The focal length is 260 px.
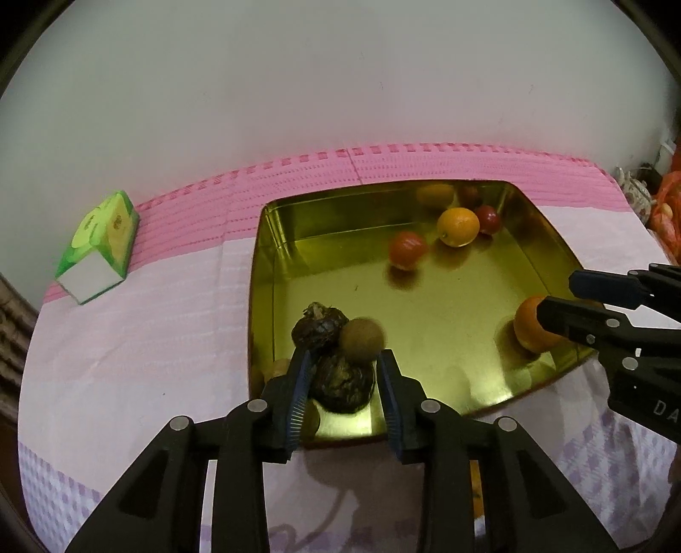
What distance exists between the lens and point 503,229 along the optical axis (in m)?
0.228

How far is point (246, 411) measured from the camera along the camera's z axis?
0.240 feet

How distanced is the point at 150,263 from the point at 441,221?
0.301m

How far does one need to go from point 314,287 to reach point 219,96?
0.287m

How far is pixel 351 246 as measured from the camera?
0.742ft

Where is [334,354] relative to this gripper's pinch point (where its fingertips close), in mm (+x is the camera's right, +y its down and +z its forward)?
(-4, 3, 12)

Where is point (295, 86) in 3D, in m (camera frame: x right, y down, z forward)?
(-0.061, -0.257, 0.259)

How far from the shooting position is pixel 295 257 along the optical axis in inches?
8.77

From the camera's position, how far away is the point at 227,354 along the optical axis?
174 mm

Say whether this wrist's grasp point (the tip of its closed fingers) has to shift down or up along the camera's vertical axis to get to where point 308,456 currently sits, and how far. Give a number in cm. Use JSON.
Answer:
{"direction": "down", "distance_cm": 6.6}

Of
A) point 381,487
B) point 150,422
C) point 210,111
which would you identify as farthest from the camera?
point 210,111

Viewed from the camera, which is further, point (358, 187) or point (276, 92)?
point (276, 92)

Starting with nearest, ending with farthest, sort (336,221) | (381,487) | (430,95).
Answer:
(381,487) → (336,221) → (430,95)

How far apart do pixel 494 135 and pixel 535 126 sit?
4.12 inches

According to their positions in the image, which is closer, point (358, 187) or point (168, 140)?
point (358, 187)

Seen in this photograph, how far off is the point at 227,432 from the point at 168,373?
0.481 ft

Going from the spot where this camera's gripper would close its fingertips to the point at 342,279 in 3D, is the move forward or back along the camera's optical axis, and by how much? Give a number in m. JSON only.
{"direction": "forward", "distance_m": 0.076}

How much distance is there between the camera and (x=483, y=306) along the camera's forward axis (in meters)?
0.182

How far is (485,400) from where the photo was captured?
0.465 ft

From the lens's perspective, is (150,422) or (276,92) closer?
(150,422)

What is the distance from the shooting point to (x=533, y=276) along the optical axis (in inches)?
7.65

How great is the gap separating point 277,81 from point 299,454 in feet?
1.256

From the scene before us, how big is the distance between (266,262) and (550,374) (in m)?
0.229

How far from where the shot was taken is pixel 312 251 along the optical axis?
0.225 m

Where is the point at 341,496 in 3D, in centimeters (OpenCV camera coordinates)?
(0.0, 12.0, 11.6)

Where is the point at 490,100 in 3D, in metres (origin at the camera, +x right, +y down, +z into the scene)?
(0.233, -0.295, 0.283)

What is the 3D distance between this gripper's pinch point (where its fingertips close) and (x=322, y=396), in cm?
2.6
